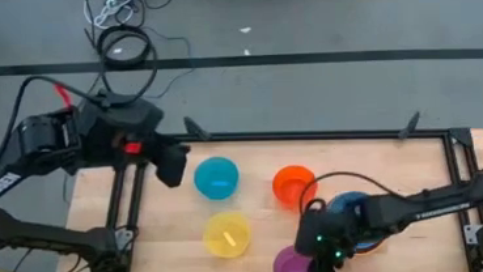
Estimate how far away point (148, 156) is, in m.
0.702
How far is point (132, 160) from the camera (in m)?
0.683
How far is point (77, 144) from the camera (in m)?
0.584
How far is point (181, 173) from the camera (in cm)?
68.7
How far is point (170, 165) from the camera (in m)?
0.669
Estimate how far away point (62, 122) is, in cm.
62.1
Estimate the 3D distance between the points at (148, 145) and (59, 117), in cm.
13.6
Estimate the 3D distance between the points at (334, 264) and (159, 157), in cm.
39.5
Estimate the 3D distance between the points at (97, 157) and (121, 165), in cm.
5.0
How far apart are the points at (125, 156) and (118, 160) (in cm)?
1.2
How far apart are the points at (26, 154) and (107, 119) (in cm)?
11.9
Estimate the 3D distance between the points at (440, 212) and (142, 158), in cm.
50.8
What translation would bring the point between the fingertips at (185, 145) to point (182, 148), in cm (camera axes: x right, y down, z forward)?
0.5, 0.9, -3.8
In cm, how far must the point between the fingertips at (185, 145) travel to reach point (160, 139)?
4.9
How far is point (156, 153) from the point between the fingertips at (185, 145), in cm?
9.5
